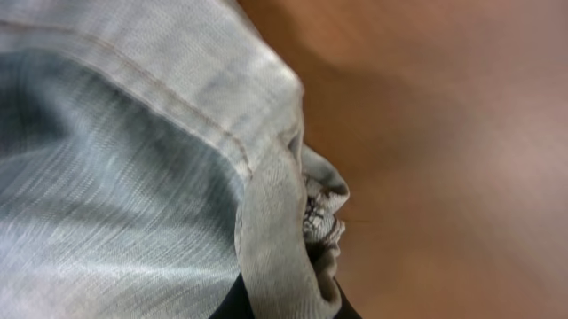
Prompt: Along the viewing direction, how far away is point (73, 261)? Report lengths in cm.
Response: 13.5 cm

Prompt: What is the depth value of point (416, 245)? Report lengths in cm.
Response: 11.1 cm

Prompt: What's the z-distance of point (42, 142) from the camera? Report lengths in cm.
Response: 12.1 cm

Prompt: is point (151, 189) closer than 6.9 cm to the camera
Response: no

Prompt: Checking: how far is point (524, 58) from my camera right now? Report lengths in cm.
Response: 8.1 cm

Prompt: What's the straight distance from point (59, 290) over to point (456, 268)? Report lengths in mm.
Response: 183 mm

